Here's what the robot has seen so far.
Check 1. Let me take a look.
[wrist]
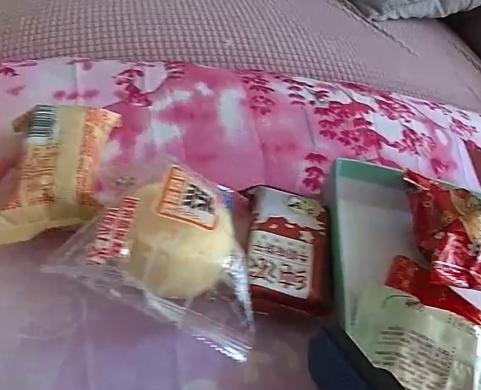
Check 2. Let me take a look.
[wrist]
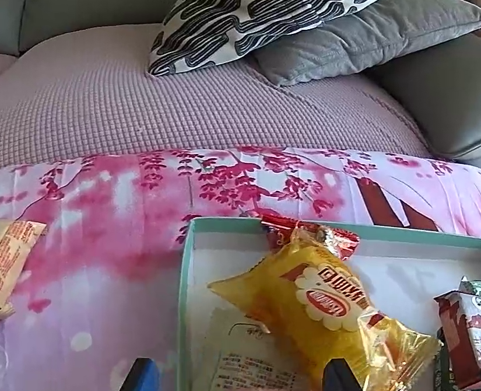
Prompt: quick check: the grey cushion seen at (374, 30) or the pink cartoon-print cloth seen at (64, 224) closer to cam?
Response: the pink cartoon-print cloth

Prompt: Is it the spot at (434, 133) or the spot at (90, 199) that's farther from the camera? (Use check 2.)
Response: the spot at (434, 133)

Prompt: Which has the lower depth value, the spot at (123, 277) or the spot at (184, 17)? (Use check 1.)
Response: the spot at (123, 277)

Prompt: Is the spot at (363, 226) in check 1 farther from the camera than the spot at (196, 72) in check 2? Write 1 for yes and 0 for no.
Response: 0

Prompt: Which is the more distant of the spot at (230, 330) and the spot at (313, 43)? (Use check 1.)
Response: the spot at (313, 43)

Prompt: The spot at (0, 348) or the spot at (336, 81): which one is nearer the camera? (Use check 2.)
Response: the spot at (0, 348)

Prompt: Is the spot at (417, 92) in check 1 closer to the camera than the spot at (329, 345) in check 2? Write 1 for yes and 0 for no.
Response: 0

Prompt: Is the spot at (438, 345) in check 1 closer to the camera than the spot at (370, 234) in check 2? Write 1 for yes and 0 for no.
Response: 1

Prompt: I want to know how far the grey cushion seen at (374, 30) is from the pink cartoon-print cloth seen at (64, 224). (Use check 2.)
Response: 19.1in

